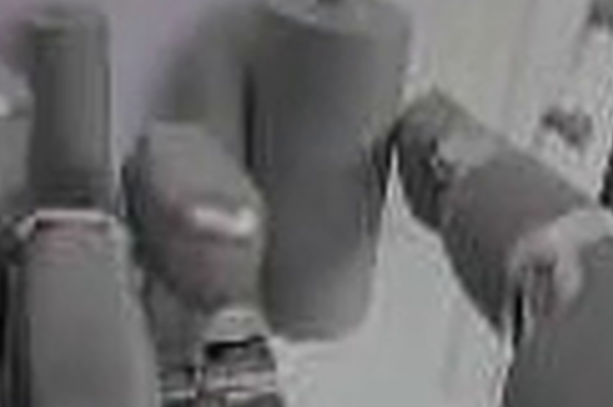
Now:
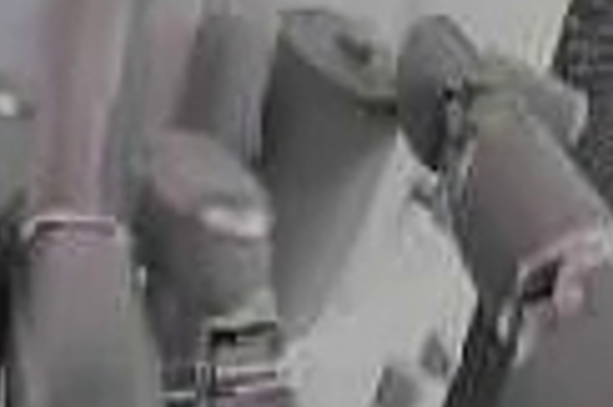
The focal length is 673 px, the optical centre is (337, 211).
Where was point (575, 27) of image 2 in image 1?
out of view
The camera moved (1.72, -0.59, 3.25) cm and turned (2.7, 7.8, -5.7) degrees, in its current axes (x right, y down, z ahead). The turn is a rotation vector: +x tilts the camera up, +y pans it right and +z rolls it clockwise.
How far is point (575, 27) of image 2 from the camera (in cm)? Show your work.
In image 1: out of view, so can't triangulate
Depth by eye: about 35.4 cm
